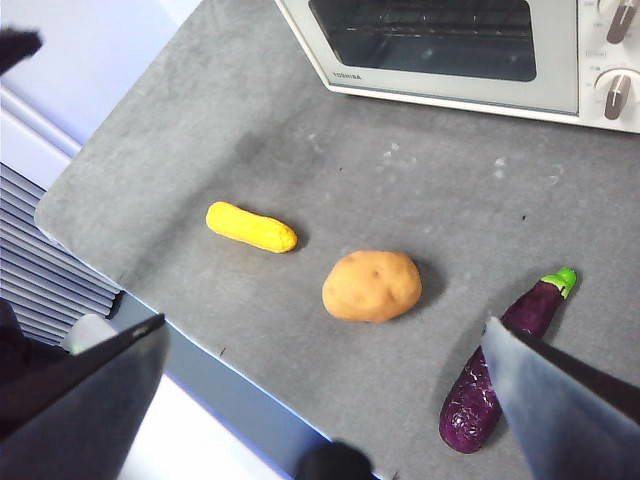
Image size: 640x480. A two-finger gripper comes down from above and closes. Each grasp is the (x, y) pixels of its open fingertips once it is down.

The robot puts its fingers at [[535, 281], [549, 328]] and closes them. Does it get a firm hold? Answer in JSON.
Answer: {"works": false, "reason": "finger_hits_object"}

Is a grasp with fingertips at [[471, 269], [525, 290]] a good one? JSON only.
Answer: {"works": false, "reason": "finger_hits_object"}

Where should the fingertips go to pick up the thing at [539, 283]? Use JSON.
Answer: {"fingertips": [[516, 288], [576, 315]]}

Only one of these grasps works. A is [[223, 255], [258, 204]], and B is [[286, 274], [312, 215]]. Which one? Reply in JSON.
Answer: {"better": "A", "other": "slips"}

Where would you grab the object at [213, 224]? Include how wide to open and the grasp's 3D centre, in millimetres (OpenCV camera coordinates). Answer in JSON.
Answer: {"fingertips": [[245, 253], [267, 215]], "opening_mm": 53, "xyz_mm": [-84, -5, 531]}

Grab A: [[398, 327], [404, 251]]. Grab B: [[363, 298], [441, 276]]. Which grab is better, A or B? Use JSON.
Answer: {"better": "A", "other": "finger_hits_object"}

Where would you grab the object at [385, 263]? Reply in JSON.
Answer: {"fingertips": [[370, 336], [377, 245]]}

